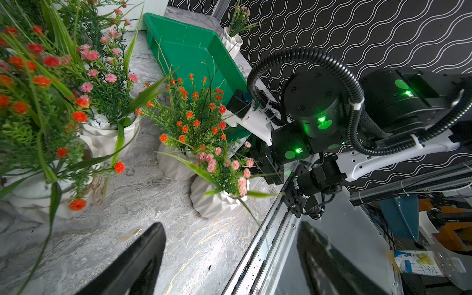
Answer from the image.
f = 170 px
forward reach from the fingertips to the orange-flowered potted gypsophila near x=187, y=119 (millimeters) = 152
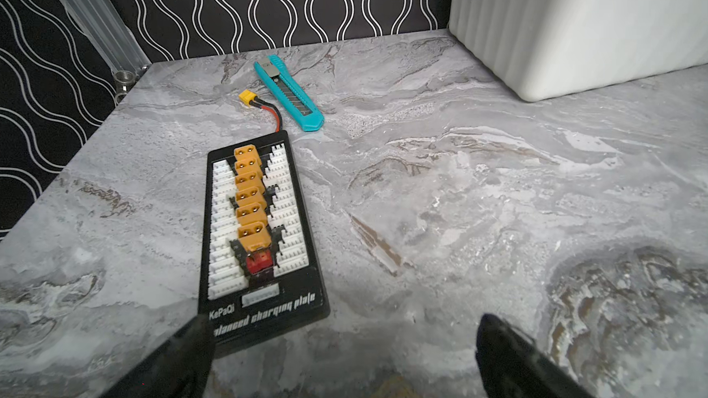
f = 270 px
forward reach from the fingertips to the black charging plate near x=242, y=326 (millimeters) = 30
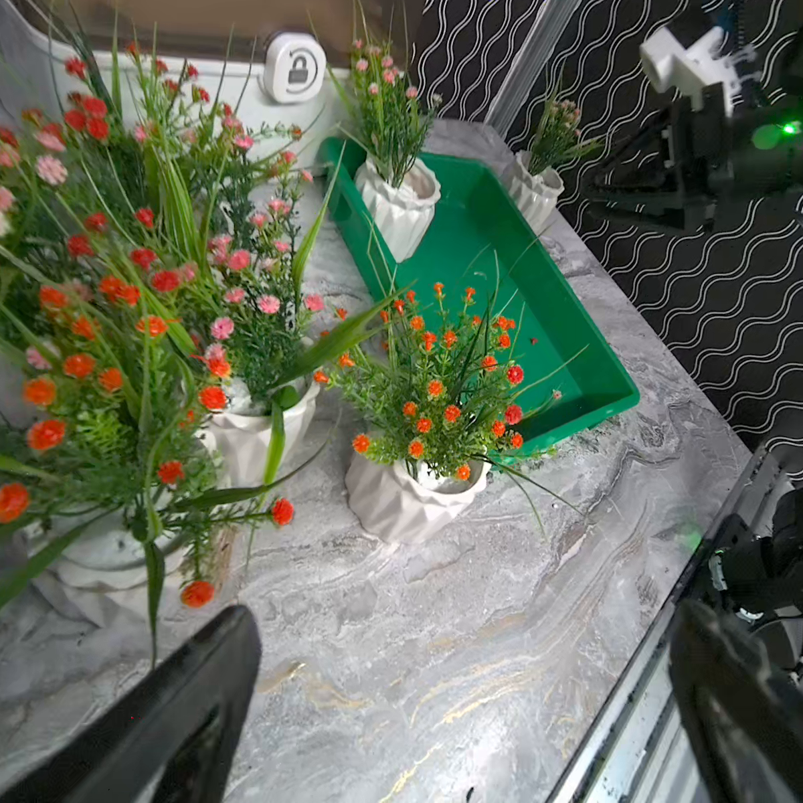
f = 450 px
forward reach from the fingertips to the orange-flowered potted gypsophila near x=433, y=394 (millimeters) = 153
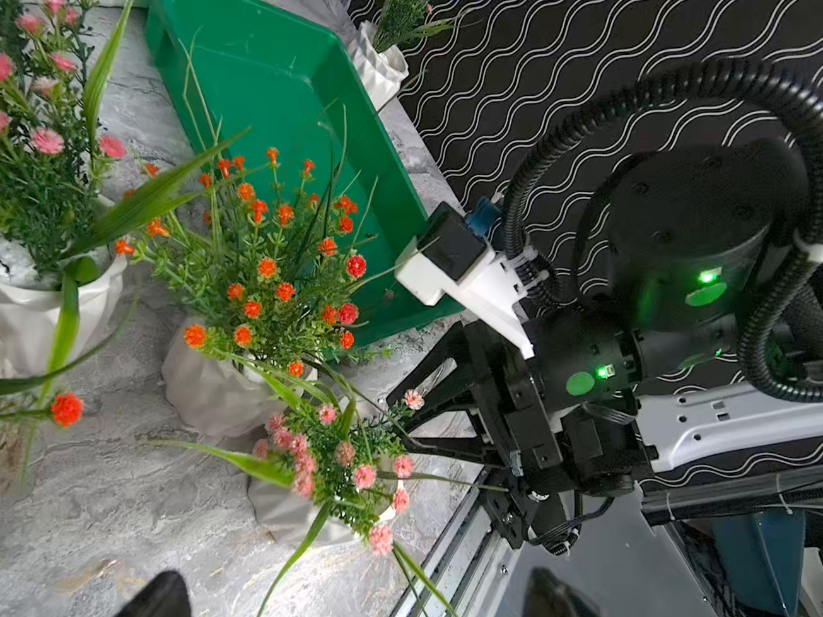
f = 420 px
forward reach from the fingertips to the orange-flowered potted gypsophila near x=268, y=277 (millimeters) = 135
